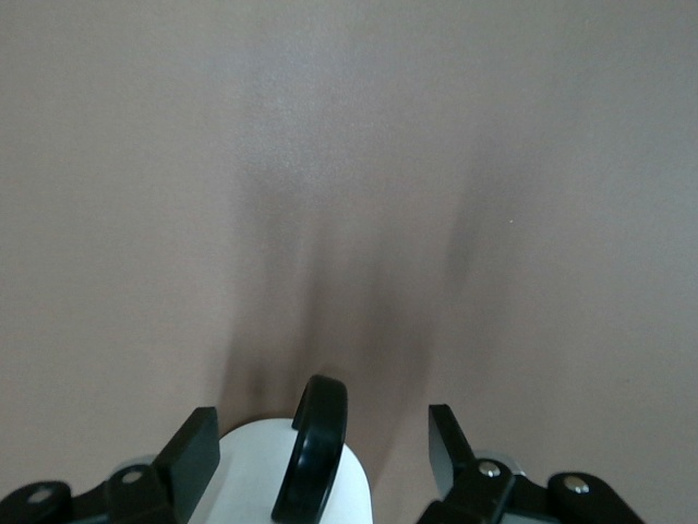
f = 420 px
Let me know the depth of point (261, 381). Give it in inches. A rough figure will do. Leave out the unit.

8

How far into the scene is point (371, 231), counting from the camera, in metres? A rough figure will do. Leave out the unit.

0.20

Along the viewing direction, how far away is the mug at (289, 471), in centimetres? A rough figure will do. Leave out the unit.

14

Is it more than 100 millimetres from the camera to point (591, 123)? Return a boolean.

true

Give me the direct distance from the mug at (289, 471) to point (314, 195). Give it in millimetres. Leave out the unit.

113

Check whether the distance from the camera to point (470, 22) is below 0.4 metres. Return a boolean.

true

